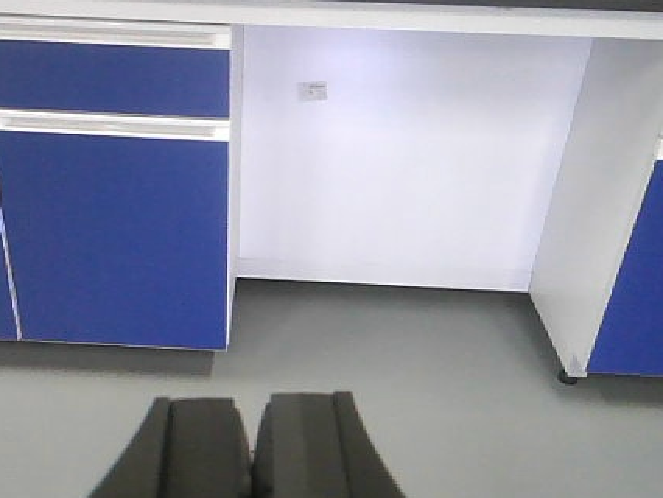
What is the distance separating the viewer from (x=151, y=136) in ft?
3.898

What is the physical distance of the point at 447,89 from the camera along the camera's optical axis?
5.014 ft

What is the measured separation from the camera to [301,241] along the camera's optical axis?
169.3cm

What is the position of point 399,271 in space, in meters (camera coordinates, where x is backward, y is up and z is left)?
(-1.737, -0.051, -0.151)

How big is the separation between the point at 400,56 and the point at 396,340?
22.41 inches

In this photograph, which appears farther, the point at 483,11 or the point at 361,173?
the point at 361,173

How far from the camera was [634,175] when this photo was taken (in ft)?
4.258

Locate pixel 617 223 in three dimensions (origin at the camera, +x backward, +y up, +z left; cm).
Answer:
(-134.8, 4.2, -47.4)

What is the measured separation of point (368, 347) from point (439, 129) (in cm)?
46.3

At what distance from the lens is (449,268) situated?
1.735m

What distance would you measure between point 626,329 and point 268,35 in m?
0.836

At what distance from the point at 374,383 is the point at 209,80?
671 mm

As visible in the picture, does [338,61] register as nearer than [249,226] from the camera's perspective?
Yes

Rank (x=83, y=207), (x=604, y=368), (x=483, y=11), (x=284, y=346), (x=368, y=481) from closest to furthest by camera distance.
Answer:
(x=368, y=481) → (x=483, y=11) → (x=83, y=207) → (x=604, y=368) → (x=284, y=346)

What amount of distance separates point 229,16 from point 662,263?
0.810 metres

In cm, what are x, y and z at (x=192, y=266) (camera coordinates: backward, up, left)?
(-131.4, -3.1, 24.1)

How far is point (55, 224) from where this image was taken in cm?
126.1

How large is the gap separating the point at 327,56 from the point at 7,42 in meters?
0.613

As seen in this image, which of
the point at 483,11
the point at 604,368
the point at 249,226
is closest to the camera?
the point at 483,11

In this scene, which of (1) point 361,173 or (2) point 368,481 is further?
(1) point 361,173

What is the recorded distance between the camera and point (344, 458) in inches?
3.80

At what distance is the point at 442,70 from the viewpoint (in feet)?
4.954

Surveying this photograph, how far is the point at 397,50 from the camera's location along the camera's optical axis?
148.7 cm
